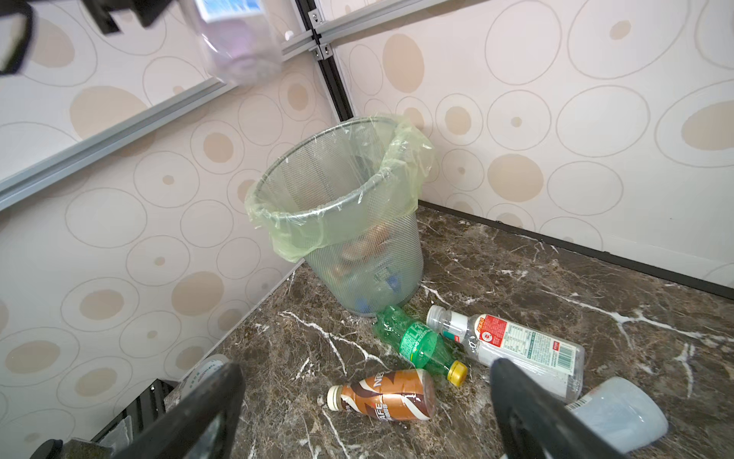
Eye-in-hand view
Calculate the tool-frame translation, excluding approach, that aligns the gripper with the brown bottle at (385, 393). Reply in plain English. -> Shift 2.6 cm right and 26.6 cm down.
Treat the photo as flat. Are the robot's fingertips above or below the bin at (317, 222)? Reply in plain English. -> The robot's fingertips appear below the bin at (317, 222) in the photo.
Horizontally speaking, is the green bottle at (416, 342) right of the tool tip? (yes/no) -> Yes
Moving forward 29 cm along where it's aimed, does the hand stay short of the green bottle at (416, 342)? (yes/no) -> No
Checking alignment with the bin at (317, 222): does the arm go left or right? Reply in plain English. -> Left, no doubt.
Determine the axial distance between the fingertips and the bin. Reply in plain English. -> 23.0 cm ahead.
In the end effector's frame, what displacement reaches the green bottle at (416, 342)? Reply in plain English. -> You'd move 7.6 cm right, 23.4 cm down and 21.7 cm forward.
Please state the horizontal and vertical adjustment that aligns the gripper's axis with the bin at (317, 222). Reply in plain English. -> The in-plane displacement from the gripper axis to the bin at (317, 222) amounts to 6.3 cm left and 5.1 cm down.
